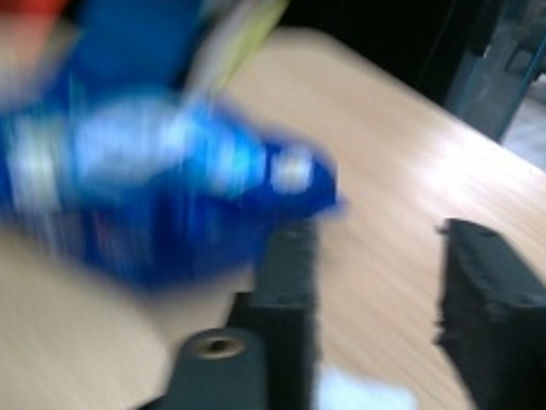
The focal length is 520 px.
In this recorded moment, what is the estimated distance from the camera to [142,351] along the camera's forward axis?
22.1 centimetres

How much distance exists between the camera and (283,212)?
253 millimetres

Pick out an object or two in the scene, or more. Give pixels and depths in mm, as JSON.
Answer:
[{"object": "blue packet", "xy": [130, 181], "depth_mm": 251}]

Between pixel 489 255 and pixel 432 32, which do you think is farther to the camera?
pixel 432 32

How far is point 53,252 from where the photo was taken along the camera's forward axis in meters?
0.254

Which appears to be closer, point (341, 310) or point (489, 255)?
point (489, 255)

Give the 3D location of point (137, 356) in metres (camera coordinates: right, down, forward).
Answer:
(-0.054, 0.062, 0.218)

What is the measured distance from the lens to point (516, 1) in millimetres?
1456

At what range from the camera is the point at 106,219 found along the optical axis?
0.241m

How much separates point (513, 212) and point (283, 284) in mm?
368

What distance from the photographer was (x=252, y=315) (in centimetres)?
7.5

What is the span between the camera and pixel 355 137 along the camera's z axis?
1.452 ft

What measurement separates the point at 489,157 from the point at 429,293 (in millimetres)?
242

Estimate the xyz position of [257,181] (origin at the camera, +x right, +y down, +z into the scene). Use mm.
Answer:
(-7, -12, 279)

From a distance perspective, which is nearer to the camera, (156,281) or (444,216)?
(156,281)

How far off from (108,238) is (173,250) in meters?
0.034

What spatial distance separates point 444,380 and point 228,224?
126 mm

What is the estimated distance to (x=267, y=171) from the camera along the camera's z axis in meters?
0.287
